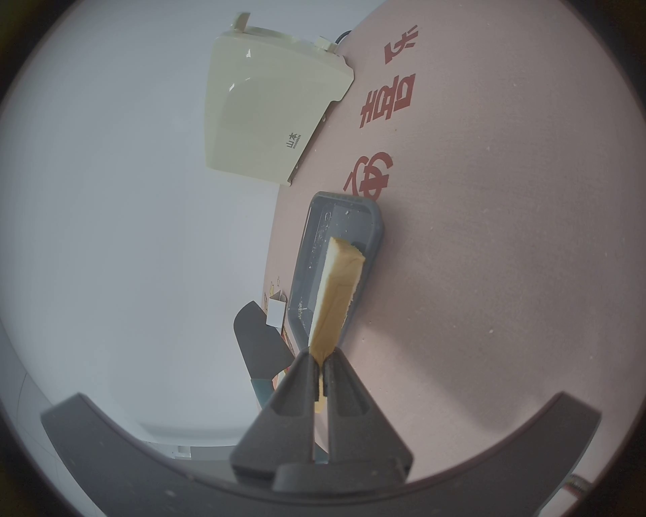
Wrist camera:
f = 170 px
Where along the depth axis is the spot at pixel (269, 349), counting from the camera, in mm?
The camera is 228 millimetres from the spot at pixel (269, 349).
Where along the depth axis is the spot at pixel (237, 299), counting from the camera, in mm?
The camera is 477 millimetres from the spot at pixel (237, 299).
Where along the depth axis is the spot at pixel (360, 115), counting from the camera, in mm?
The camera is 132 millimetres from the spot at pixel (360, 115).
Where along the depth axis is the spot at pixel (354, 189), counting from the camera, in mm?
The camera is 135 millimetres from the spot at pixel (354, 189).
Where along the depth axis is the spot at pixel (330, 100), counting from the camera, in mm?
The camera is 163 millimetres from the spot at pixel (330, 100).
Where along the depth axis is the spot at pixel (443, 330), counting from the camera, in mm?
The camera is 65 millimetres from the spot at pixel (443, 330).
